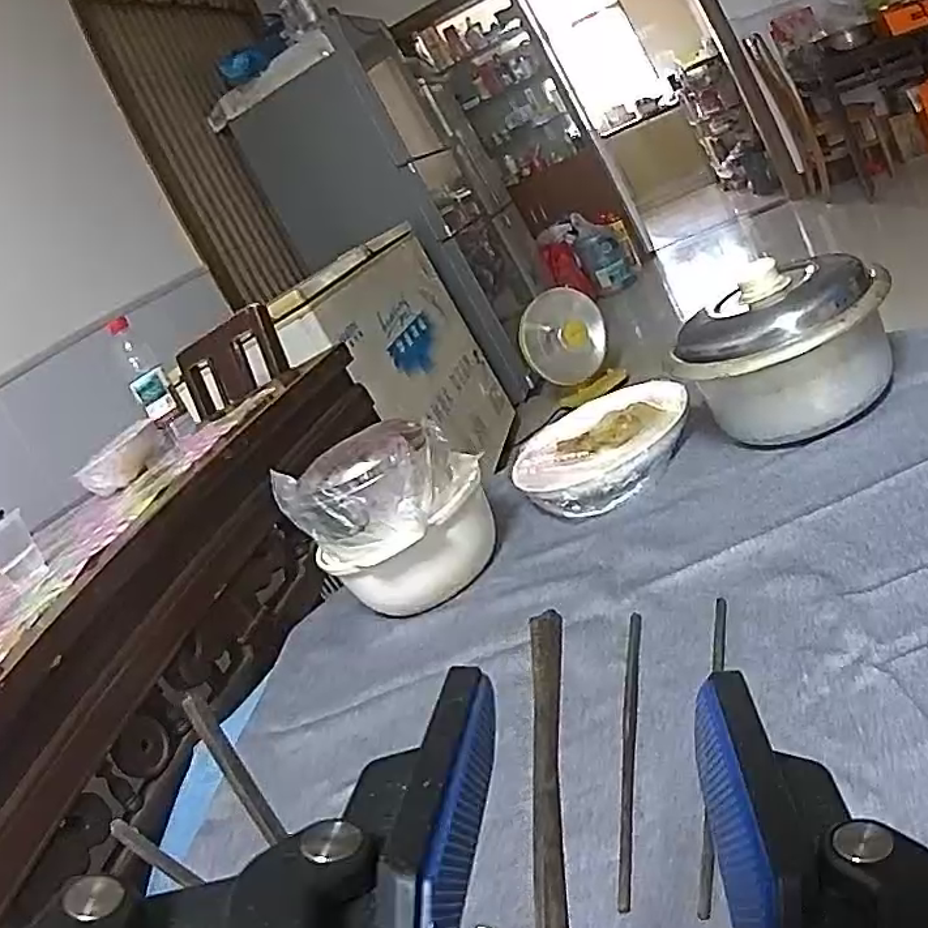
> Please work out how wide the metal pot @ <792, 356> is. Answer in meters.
0.195 meters
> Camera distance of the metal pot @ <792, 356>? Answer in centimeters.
64.0 centimeters
